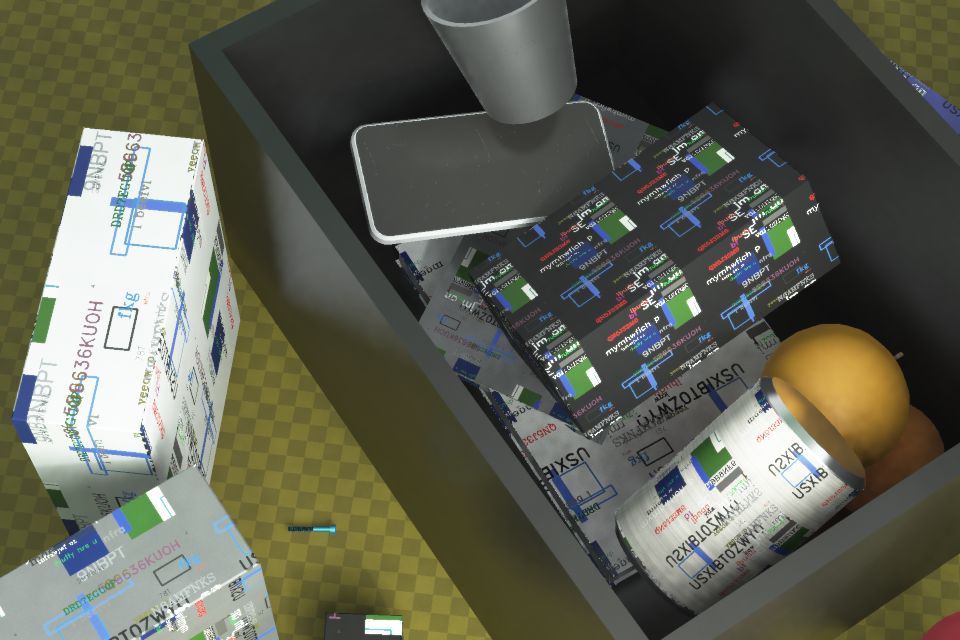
the can @ (738,497) distance to camera: 837 millimetres
the bolt @ (315,529) distance to camera: 1000 millimetres
the box @ (129,327) distance to camera: 838 millimetres
